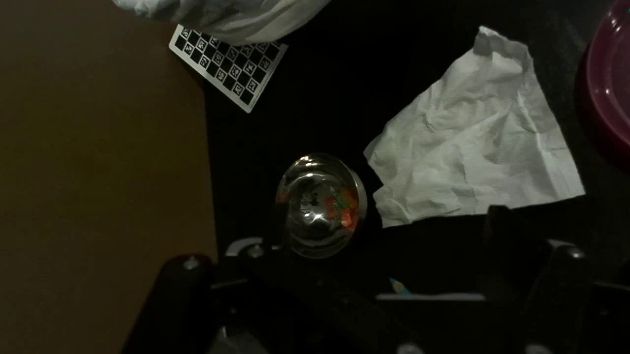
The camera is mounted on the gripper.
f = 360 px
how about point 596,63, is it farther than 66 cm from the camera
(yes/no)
no

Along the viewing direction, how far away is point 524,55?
I'd say 33.5 cm.

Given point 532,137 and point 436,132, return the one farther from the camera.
Looks like point 436,132.

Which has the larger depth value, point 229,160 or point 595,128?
Point 229,160, by depth.

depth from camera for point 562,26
I'd estimate 33.6 cm.

